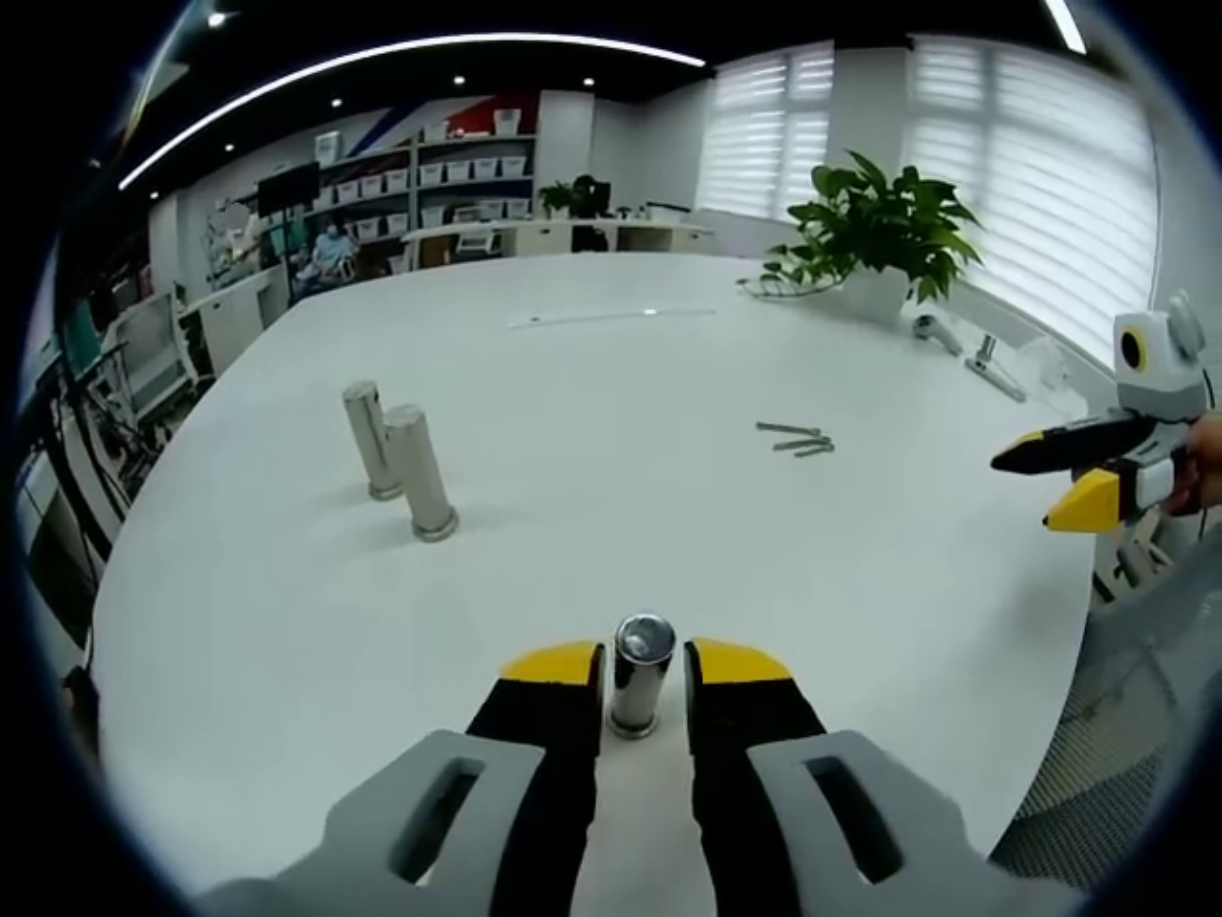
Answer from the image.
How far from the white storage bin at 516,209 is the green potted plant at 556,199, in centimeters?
193.2 centimeters.
